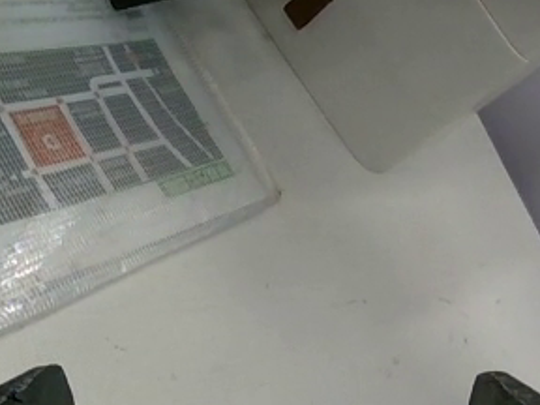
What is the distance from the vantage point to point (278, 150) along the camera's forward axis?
54.5 centimetres

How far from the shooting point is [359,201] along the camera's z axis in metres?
0.582

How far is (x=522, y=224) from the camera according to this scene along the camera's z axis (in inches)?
29.92

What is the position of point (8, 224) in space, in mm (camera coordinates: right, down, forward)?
(-129, 11, 369)

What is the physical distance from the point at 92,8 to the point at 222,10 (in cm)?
12.7

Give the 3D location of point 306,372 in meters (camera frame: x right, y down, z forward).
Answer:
(0.023, 0.105, 0.448)

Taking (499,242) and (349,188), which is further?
(499,242)

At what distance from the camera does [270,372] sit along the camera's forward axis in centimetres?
43.0

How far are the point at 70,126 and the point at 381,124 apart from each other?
25.7cm

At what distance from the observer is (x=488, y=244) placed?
689 mm

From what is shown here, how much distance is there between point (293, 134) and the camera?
569 millimetres

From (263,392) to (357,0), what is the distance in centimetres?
30.8

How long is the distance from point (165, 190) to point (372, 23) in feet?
0.724

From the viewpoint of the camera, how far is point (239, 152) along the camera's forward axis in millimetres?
514

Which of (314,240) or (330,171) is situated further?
(330,171)

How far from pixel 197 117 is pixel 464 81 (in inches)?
7.63

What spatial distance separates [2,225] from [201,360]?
0.410ft

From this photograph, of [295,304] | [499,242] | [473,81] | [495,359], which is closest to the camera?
[295,304]

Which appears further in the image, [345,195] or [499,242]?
[499,242]

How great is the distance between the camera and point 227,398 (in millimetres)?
399

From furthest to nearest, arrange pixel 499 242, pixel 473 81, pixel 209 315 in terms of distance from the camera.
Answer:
pixel 499 242 → pixel 473 81 → pixel 209 315

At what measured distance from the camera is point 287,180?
535 millimetres

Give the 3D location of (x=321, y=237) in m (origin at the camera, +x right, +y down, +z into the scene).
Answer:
(0.037, 0.026, 0.527)
